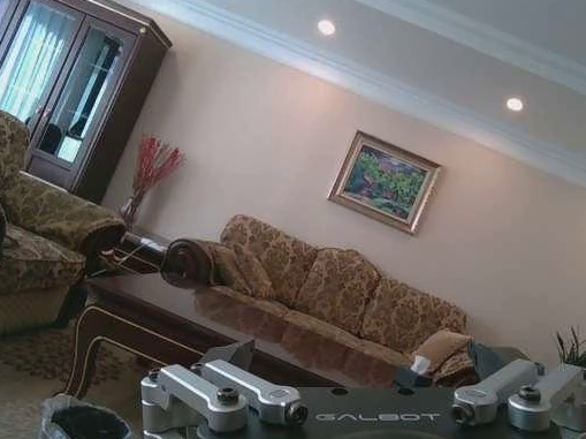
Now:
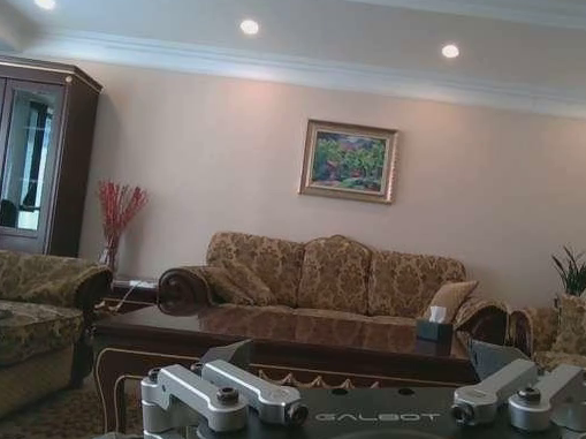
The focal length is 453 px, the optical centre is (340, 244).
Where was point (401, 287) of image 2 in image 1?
[398, 319]
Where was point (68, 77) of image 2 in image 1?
[143, 28]
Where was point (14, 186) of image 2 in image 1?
[65, 116]
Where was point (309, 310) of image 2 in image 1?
[302, 316]
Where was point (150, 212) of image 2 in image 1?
[181, 176]
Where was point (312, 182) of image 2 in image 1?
[343, 192]
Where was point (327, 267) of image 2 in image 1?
[332, 279]
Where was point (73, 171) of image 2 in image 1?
[121, 117]
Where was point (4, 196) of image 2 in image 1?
[53, 121]
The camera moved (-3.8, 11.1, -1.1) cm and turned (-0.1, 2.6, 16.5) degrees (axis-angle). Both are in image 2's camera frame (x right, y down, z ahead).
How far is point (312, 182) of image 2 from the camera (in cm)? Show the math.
Match in image 1: (343, 192)
Lens distortion: small
Corrected for the turn = (343, 192) rotated by (0.1, -2.6, -16.5) degrees = (308, 195)
Shift in y = 195 − 182 = 13 px
Pixels from centre = 195 − 244 = -49 px
Depth = (focal length × move down − pixels from centre × move ahead) ÷ shift = (453 × 11.1 − (-49) × (-1.1)) ÷ 13 = (5028.3 − 53.9) ÷ 13 = 4974.4 ÷ 13 = 382.6 cm
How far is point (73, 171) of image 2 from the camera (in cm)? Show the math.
Match in image 1: (121, 117)
Lens distortion: small
Corrected for the turn = (121, 117) rotated by (0.1, -2.6, -16.5) degrees = (67, 185)
Shift in y = 185 − 171 = 14 px
Pixels from centre = 185 − 244 = -59 px
Depth = (focal length × move down − pixels from centre × move ahead) ÷ shift = (453 × 11.1 − (-59) × (-1.1)) ÷ 14 = (5028.3 − 64.9) ÷ 14 = 4963.4 ÷ 14 = 354.5 cm
